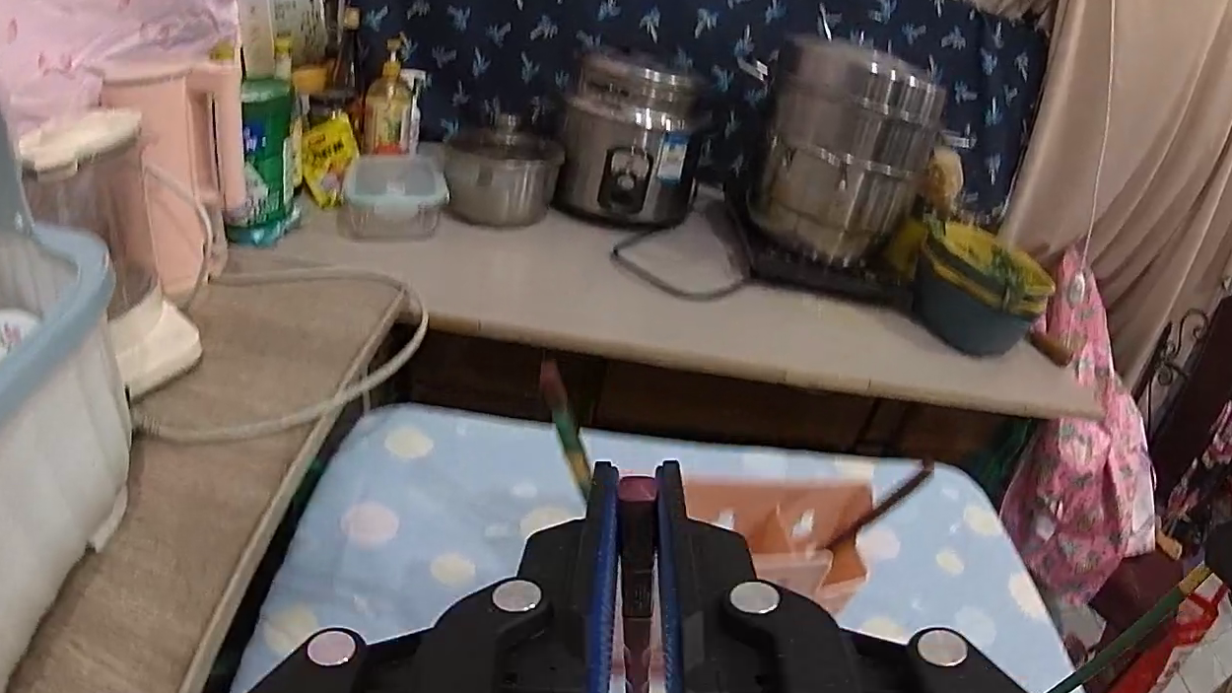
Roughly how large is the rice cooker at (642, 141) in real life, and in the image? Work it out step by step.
Real span ≈ 21.4 cm
Edge pixels: (562, 127), (698, 151)
Span in the image = √((698 − 562)² + (151 − 127)²) = 138 px
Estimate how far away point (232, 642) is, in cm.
33.0
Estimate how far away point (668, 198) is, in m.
0.945
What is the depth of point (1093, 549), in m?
0.847
